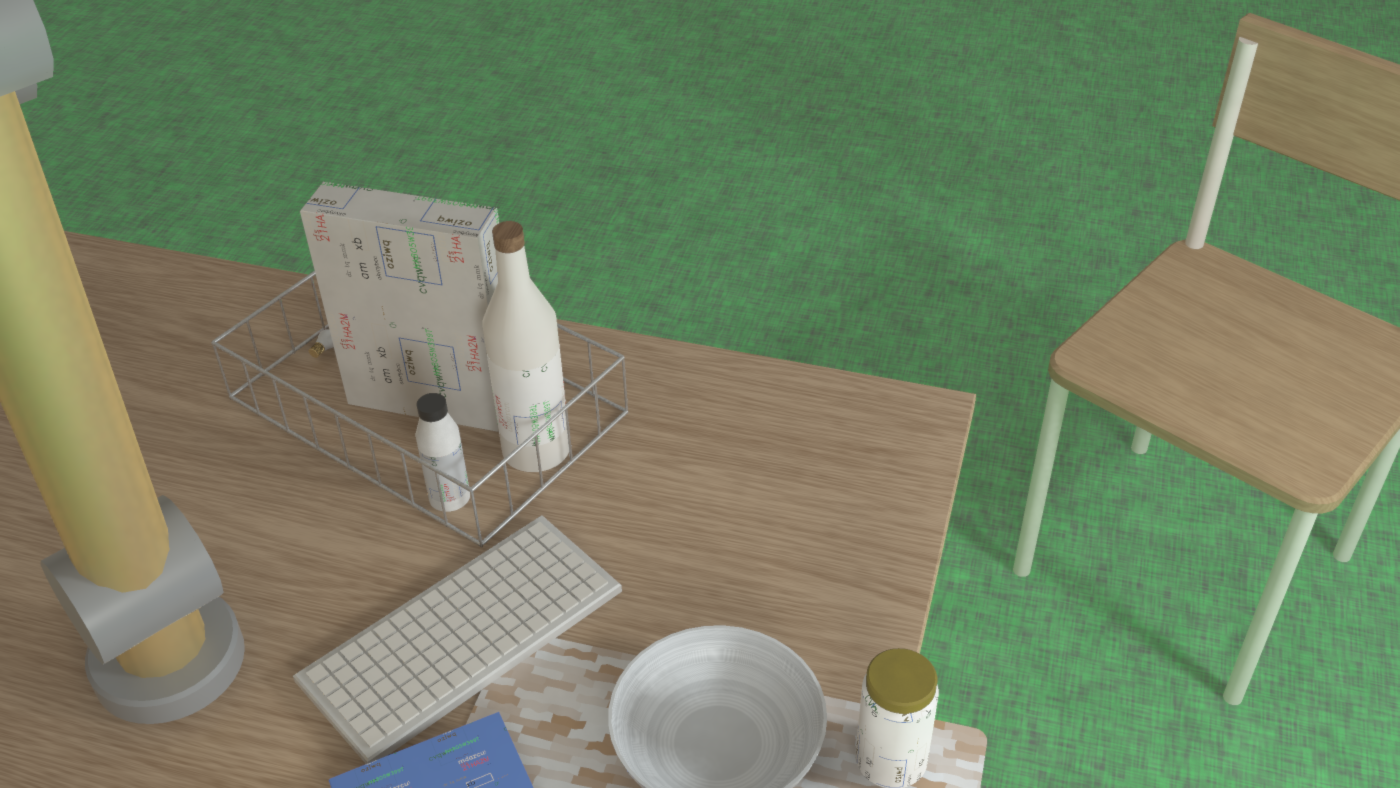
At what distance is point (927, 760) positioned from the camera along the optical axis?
130.0cm

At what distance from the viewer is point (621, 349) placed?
1746mm

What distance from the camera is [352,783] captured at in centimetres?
128.8

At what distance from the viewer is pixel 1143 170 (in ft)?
10.675

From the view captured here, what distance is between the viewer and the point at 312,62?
3.657 metres

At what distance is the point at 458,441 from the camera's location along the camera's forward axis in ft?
4.954

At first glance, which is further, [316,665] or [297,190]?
[297,190]

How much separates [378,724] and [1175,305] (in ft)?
4.574

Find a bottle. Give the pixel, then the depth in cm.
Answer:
[441,452], 149.8 cm

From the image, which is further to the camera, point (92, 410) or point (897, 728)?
point (897, 728)

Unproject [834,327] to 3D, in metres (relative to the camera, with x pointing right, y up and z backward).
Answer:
(0.266, 0.131, -2.876)

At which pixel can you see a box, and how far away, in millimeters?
(406, 297), 1539 millimeters

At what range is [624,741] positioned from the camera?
4.295 ft

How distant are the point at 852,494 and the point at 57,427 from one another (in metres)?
0.802

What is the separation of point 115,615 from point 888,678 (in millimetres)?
672

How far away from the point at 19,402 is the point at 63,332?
7.5 centimetres

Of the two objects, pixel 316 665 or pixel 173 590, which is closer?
pixel 173 590

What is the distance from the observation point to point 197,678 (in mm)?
1361

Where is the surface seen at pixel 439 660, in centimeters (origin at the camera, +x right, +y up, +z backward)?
(-25.0, -25.6, -139.8)
